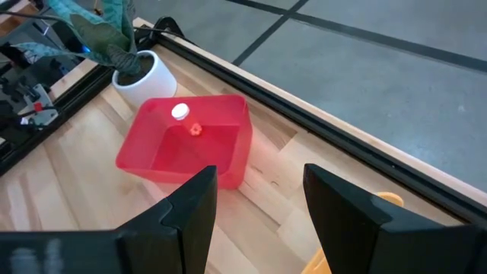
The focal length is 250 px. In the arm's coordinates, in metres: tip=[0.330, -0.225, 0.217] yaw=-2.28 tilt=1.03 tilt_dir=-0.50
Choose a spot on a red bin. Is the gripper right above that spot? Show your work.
Red bin: pixel (164, 154)
Going straight down, the gripper lands at: (314, 263)
Error right in the image ≈ -0.220 m
Error up in the image ≈ 0.174 m
Image right, in the arm's axes = (cos(yaw), sin(yaw)) = (cos(-2.28), sin(-2.28)) = (-0.651, -0.759)
Image up, in the arm's axes = (-sin(yaw), cos(yaw)) = (0.759, -0.651)
Move = error right * image right + error up * image up = -0.220 * (-0.651, -0.759) + 0.174 * (0.759, -0.651) = (0.275, 0.054) m
Target = tip + move = (0.330, -0.225) + (0.275, 0.054) = (0.605, -0.171) m
Distance to move = sqrt(0.275^2 + 0.054^2) = 0.280 m
Lined up (within 0.02 m)? 0.280 >= 0.02, so no
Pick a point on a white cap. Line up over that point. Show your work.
White cap: pixel (179, 113)
Going straight down, the gripper lands at: (314, 263)
Error right in the image ≈ -0.159 m
Error up in the image ≈ 0.199 m
Image right, in the arm's axes = (cos(yaw), sin(yaw)) = (cos(-2.28), sin(-2.28)) = (-0.651, -0.759)
Image up, in the arm's axes = (-sin(yaw), cos(yaw)) = (0.759, -0.651)
Move = error right * image right + error up * image up = -0.159 * (-0.651, -0.759) + 0.199 * (0.759, -0.651) = (0.255, -0.009) m
Target = tip + move = (0.330, -0.225) + (0.255, -0.009) = (0.585, -0.234) m
Distance to move = sqrt(0.255^2 + (-0.009)^2) = 0.255 m
Lined up already (within 0.02 m)? 0.255 >= 0.02, so no
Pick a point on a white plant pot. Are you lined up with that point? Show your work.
White plant pot: pixel (156, 86)
Going straight down, the gripper lands at: (314, 263)
Error right in the image ≈ -0.229 m
Error up in the image ≈ 0.292 m
Image right, in the arm's axes = (cos(yaw), sin(yaw)) = (cos(-2.28), sin(-2.28)) = (-0.651, -0.759)
Image up, in the arm's axes = (-sin(yaw), cos(yaw)) = (0.759, -0.651)
Move = error right * image right + error up * image up = -0.229 * (-0.651, -0.759) + 0.292 * (0.759, -0.651) = (0.371, -0.016) m
Target = tip + move = (0.330, -0.225) + (0.371, -0.016) = (0.701, -0.241) m
Distance to move = sqrt(0.371^2 + (-0.016)^2) = 0.371 m
Lined up (within 0.02 m)? 0.371 >= 0.02, so no
